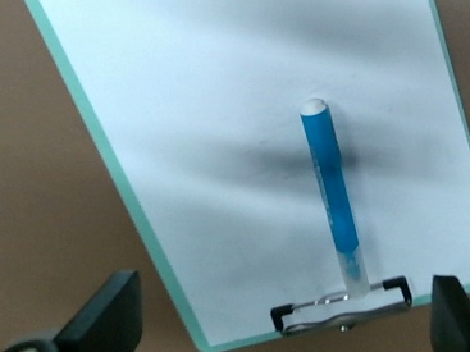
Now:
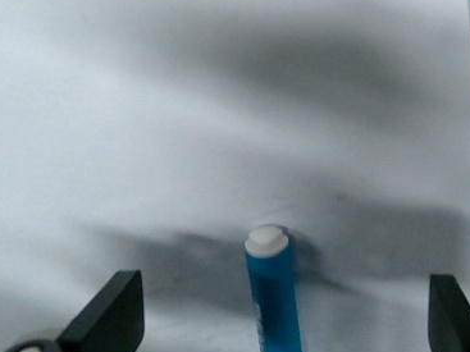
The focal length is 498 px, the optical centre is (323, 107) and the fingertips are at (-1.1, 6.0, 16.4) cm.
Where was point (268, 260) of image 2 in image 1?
[315, 116]
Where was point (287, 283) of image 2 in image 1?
[330, 131]
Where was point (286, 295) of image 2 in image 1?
[330, 138]
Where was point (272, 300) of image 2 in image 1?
[321, 142]
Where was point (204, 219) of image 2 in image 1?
[272, 101]
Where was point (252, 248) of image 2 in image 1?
[305, 111]
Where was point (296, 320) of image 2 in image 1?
[339, 155]
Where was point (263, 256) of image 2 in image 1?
[311, 114]
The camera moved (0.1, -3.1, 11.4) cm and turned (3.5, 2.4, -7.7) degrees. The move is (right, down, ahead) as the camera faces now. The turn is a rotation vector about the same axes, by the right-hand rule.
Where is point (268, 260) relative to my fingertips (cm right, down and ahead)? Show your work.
In image 1: (315, 116)
Lens distortion: small
Corrected for the turn = (315, 116) rotated by (-3.5, -2.4, 7.7) degrees = (291, 144)
Disparity in y = 144 - 260 = -116 px
Pixels from centre = 144 - 107 = 37 px
Depth = (focal length × move down - pixels from centre × move ahead) / disparity = (498 × (-3.1) - 37 × 11.4) / (-116) = (-1543.8 - 421.8) / (-116) = -1965.6 / (-116) = 16.9 cm
Right of the camera = (x - centre x) × depth / focal length = (268 - 323) × 16.9 / 498 = -1.9 cm
Down from the camera = (y - centre y) × depth / focal length = (260 - 107) × 16.9 / 498 = 5.2 cm
From the fingertips = (right, down, depth) - fingertips = (-1.9, 5.2, 16.9) - (-1.1, 6.0, 16.4) = (-0.8, -0.8, 0.5) cm
Is that point where the fingertips would close? maybe
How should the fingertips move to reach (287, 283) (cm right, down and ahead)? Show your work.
In image 1: (330, 131)
Lens distortion: small
Corrected for the turn = (330, 131) rotated by (-3.5, -2.4, 7.7) degrees = (304, 161)
Disparity in y = 161 - 283 = -122 px
Pixels from centre = 161 - 107 = 54 px
Depth = (focal length × move down - pixels from centre × move ahead) / disparity = (498 × (-3.1) - 54 × 11.4) / (-122) = (-1543.8 - 615.6) / (-122) = -2159.4 / (-122) = 17.7 cm
Right of the camera = (x - centre x) × depth / focal length = (287 - 323) × 17.7 / 498 = -1.3 cm
Down from the camera = (y - centre y) × depth / focal length = (283 - 107) × 17.7 / 498 = 6.3 cm
From the fingertips = (right, down, depth) - fingertips = (-1.3, 6.3, 17.7) - (-1.1, 6.0, 16.4) = (-0.2, 0.3, 1.3) cm
Is that point where the fingertips would close? maybe
